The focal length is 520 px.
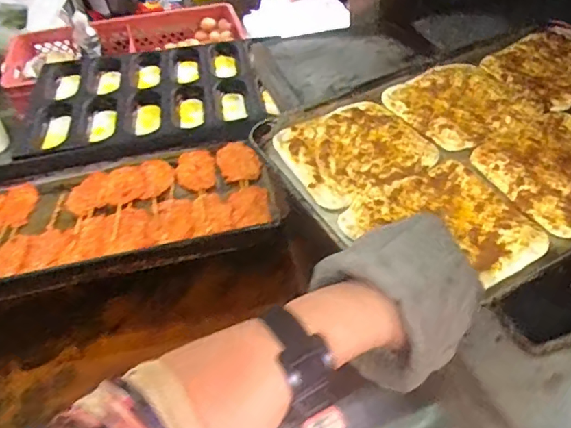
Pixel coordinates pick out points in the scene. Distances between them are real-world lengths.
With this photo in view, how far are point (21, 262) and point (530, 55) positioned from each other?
870 millimetres

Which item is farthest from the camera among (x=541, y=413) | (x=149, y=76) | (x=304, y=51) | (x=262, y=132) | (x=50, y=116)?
(x=149, y=76)

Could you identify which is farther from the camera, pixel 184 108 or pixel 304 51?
pixel 184 108

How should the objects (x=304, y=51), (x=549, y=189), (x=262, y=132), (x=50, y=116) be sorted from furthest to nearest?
(x=50, y=116) > (x=304, y=51) > (x=262, y=132) > (x=549, y=189)

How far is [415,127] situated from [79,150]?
71.0cm

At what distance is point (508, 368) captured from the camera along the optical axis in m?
0.46

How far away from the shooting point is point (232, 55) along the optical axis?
1373 mm

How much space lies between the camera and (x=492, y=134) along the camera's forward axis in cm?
68.9

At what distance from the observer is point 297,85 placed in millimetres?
847

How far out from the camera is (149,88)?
1292 millimetres

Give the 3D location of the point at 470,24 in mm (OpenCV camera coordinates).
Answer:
(353, -359, 970)

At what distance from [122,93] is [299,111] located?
2.062 feet

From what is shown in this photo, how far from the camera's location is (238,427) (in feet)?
1.10

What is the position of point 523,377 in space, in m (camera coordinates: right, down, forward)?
(0.217, 0.149, 0.451)

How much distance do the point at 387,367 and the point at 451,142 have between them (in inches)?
15.06

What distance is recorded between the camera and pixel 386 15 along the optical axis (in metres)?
1.01

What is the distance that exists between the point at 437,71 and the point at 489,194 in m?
0.28

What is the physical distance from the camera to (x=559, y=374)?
450 millimetres

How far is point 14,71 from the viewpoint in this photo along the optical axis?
1.56 m

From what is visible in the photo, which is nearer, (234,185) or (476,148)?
(476,148)

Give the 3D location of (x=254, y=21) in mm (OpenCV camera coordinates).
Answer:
(-93, -615, 1688)

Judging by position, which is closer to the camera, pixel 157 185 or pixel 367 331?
pixel 367 331

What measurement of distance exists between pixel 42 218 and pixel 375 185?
2.026 feet
